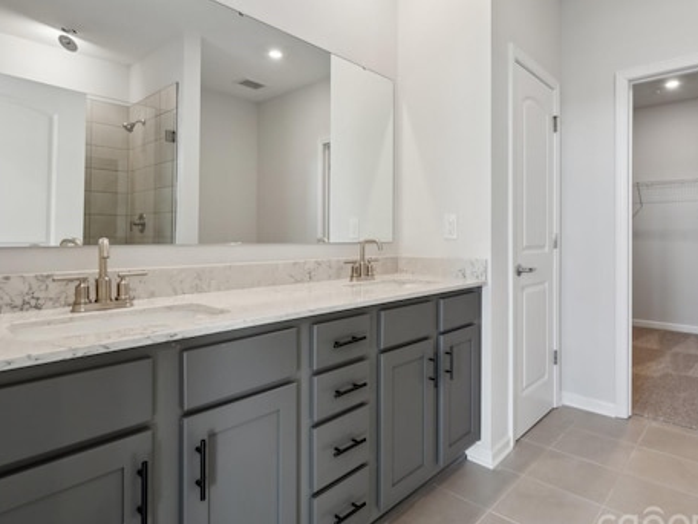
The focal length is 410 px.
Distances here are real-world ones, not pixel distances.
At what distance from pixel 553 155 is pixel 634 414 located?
67.5 inches

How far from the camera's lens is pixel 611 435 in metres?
2.29

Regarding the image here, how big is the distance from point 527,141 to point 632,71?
0.87 metres

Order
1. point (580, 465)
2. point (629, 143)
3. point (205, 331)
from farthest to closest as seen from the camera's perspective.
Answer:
point (629, 143) → point (580, 465) → point (205, 331)

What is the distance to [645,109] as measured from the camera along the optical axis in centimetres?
460

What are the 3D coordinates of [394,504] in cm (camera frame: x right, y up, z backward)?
(18, -92, -163)

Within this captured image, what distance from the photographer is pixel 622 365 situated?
8.15 feet

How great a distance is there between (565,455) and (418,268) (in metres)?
1.22

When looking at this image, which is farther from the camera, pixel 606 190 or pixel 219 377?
pixel 606 190

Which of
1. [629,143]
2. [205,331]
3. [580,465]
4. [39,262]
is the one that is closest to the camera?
[205,331]

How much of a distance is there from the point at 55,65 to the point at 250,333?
41.6 inches

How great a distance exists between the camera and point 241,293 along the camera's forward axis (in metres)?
1.69

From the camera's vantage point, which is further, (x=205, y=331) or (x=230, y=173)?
(x=230, y=173)

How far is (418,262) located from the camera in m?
2.34

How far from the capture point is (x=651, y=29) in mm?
2310

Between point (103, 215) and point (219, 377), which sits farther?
point (103, 215)

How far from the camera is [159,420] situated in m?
1.01

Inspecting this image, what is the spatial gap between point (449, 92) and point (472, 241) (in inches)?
31.7

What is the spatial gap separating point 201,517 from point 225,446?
16cm

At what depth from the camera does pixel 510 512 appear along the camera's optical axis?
1700mm

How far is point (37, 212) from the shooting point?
131 centimetres

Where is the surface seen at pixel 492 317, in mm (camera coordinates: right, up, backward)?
(716, -273, -2024)

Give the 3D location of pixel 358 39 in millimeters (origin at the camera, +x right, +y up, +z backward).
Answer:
(61, 1216, -2195)
